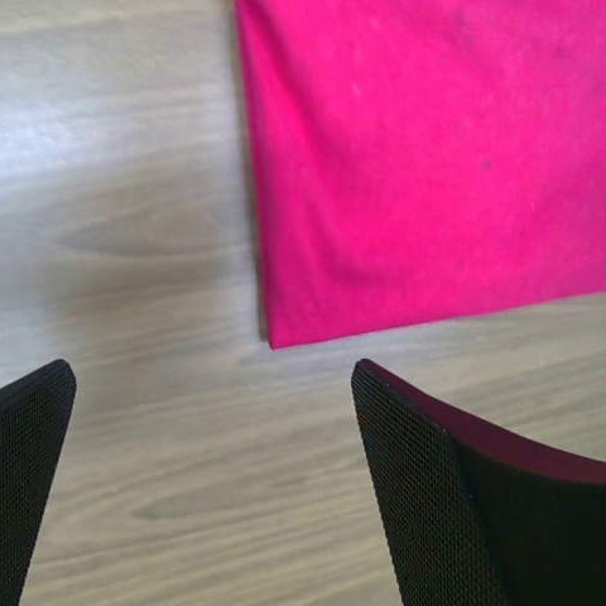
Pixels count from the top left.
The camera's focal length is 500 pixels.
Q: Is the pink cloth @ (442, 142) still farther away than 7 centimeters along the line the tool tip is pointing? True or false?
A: True.
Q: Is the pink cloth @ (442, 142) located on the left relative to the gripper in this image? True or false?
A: False.
